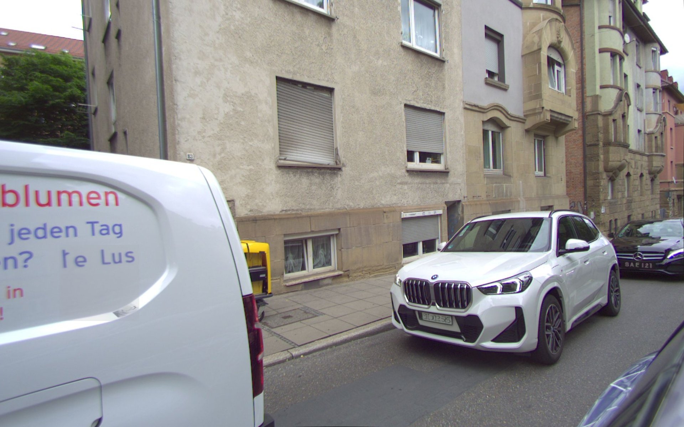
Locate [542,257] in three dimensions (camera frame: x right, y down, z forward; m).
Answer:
(2.26, 0.51, 3.90)

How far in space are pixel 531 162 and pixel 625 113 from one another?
1150cm

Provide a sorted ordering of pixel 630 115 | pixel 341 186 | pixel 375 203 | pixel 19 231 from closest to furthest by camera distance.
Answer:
pixel 19 231 → pixel 341 186 → pixel 375 203 → pixel 630 115

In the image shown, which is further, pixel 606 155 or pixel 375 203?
pixel 606 155

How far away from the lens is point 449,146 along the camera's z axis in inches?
417

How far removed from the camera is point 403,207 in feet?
29.7

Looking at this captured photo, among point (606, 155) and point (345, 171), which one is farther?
point (606, 155)

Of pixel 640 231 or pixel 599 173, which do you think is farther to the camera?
pixel 599 173

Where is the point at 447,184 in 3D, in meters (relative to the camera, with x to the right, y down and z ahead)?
(3.25, -0.71, 10.47)

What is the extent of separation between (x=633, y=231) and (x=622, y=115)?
45.3ft

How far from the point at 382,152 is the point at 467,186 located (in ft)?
13.0

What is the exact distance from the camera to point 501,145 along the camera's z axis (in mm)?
13363

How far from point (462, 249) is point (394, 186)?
4.26m

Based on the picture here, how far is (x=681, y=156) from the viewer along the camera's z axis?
36.8m

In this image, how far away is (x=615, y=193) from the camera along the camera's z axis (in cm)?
2218

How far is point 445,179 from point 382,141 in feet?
9.01

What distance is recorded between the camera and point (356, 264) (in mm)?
8043

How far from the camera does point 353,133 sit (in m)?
8.14

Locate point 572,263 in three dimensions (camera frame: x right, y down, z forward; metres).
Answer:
(2.80, 0.62, 4.22)

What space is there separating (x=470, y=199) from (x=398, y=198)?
11.1ft

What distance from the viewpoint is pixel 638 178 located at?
2506 cm

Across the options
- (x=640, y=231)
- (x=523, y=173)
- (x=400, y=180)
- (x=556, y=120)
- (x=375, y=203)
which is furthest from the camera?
(x=556, y=120)

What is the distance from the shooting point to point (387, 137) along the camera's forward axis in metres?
8.86
